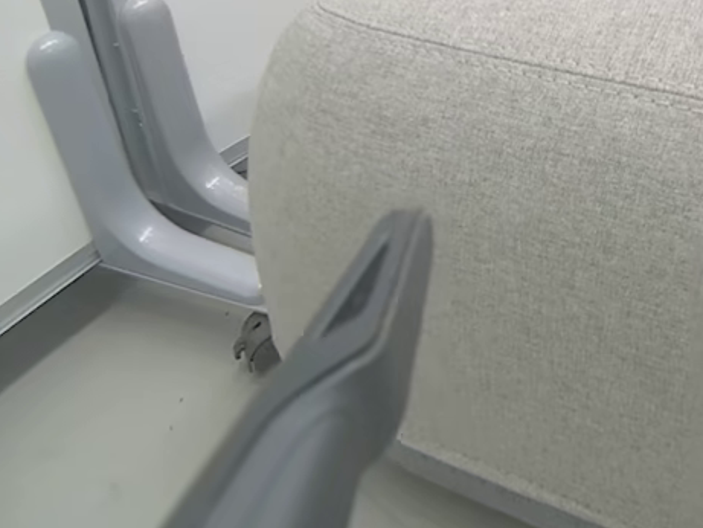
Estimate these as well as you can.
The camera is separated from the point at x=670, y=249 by 25 cm.
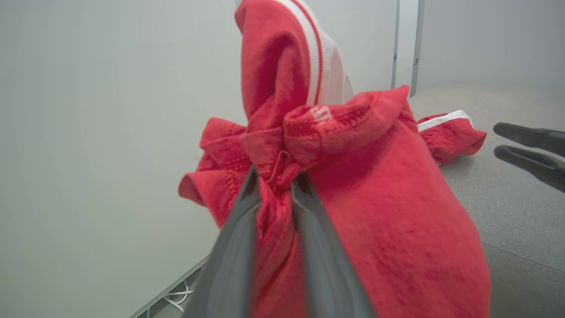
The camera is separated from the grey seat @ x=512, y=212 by 33 cm.
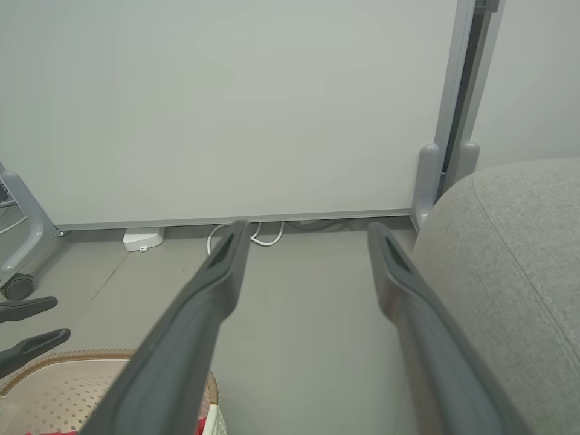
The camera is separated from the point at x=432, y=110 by 54 cm.
